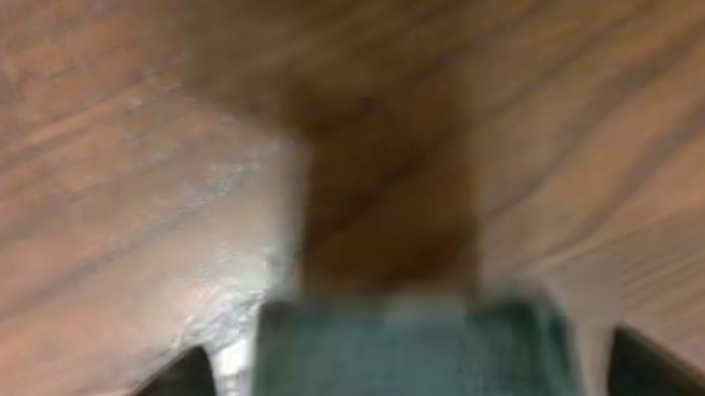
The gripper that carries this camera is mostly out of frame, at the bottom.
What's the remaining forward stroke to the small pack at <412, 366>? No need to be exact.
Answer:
4cm
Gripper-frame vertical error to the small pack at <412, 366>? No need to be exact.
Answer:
Down: 3cm
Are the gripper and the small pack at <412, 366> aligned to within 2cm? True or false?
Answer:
False
